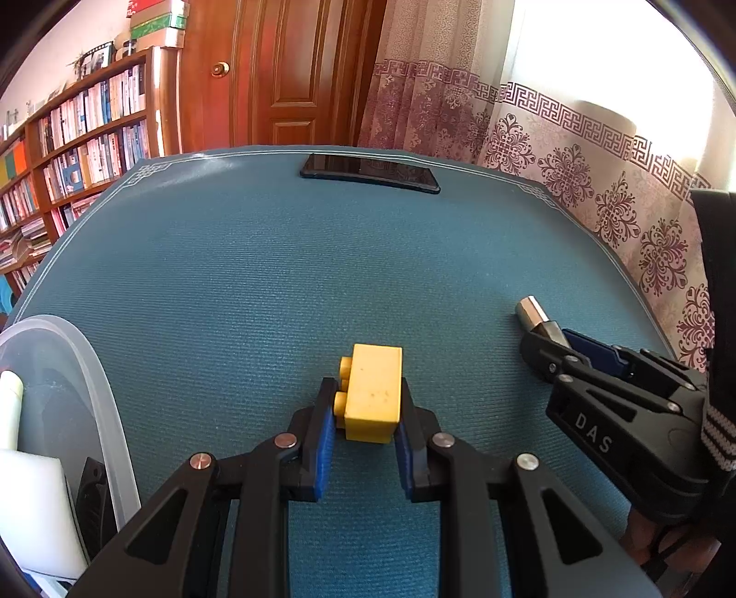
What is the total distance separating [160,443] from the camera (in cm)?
9.4

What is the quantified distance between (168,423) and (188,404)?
1.5 centimetres

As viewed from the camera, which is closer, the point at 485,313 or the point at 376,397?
the point at 376,397

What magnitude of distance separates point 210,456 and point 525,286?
23.4 centimetres

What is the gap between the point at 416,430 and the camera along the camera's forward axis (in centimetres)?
8.4

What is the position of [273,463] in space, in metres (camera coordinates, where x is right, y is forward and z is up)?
(-0.024, 0.066, -0.040)

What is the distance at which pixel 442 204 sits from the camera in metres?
0.283

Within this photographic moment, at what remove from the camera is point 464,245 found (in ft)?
0.757

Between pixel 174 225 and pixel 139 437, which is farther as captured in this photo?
pixel 174 225

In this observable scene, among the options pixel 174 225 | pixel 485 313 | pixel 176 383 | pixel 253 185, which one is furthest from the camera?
pixel 253 185

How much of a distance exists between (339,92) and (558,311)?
1.153m

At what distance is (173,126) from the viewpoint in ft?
2.508

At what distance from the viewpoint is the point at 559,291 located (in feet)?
0.683

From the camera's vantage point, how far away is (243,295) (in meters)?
0.161

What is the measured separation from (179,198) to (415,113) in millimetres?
580

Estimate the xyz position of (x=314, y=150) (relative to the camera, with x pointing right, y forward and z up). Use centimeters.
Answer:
(-7.2, 36.5, 24.4)

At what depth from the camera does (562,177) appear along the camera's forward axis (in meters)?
0.411
